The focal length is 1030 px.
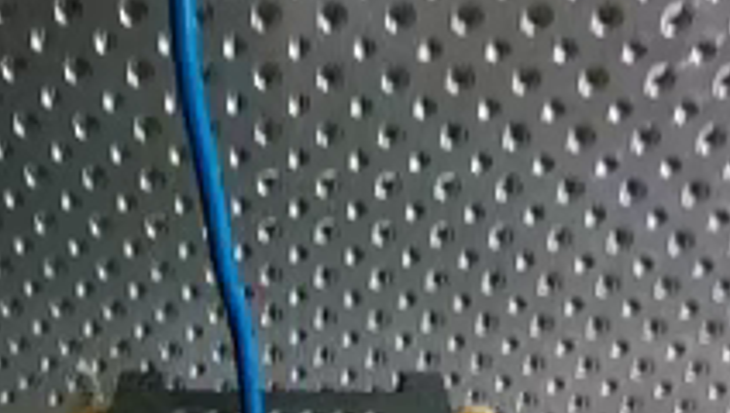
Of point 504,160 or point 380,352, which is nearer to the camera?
point 504,160

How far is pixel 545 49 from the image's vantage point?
1.064 feet

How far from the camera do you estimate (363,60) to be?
326 millimetres

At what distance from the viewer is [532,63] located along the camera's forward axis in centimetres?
32.7

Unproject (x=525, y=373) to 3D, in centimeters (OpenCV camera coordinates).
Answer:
(6.2, 6.5, 40.4)

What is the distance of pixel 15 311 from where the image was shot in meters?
0.389

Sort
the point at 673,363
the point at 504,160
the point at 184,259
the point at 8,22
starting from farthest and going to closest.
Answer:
the point at 673,363
the point at 184,259
the point at 504,160
the point at 8,22

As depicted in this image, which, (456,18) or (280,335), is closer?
(456,18)

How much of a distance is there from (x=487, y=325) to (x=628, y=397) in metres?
0.068

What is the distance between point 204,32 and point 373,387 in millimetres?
159

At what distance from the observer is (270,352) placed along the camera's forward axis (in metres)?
0.401

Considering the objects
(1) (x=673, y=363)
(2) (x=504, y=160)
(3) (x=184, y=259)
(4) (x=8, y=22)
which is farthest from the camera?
(1) (x=673, y=363)

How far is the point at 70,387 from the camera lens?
410 millimetres

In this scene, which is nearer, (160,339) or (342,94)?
(342,94)

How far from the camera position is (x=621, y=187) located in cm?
35.5

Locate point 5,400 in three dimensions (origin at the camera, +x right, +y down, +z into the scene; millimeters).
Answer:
(-150, 81, 416)

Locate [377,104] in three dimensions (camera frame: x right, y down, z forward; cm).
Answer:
(0.4, -3.2, 33.5)

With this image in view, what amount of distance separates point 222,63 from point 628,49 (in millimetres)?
124

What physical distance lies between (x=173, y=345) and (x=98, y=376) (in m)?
0.036

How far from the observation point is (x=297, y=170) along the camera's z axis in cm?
34.9

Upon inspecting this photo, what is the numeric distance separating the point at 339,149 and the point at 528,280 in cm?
8.7

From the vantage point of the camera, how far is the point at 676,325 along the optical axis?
389mm

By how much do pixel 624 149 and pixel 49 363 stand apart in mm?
233
